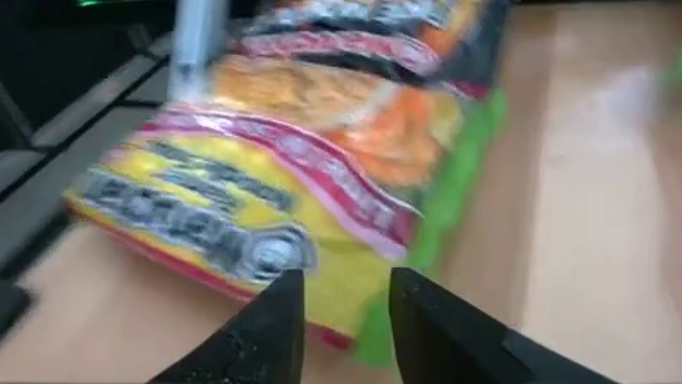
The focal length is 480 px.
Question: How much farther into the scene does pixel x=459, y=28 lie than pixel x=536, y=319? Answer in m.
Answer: 0.096 m

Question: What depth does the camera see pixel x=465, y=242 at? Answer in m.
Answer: 0.161 m

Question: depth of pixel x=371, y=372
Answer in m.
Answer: 0.131 m

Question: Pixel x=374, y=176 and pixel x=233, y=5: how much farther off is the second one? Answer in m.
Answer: 0.169 m

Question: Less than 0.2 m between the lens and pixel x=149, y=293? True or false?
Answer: True

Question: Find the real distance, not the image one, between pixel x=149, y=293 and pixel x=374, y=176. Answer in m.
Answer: 0.090 m

